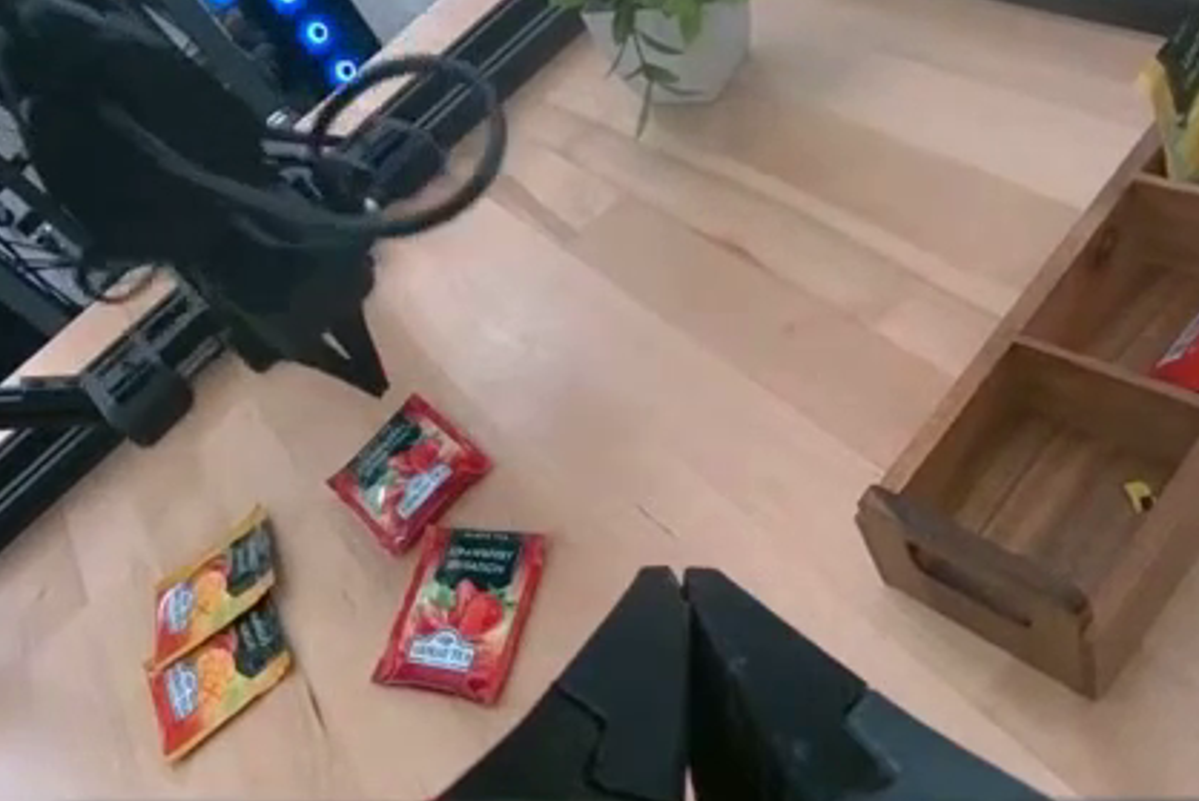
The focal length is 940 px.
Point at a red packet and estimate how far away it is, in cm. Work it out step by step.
Pixel: (474, 587)
Endpoints: (436, 689), (489, 531)
Apparent size = sqrt((489 - 436)^2 + (689 - 531)^2) = 167 px
Physical size ≈ 7.3 cm
Distance from the camera = focal length * physical size / apparent size = 940 * 7.3 / 167 = 41.1 cm
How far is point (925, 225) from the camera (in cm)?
41.4
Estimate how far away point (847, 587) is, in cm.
33.7
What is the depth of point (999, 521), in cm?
31.8
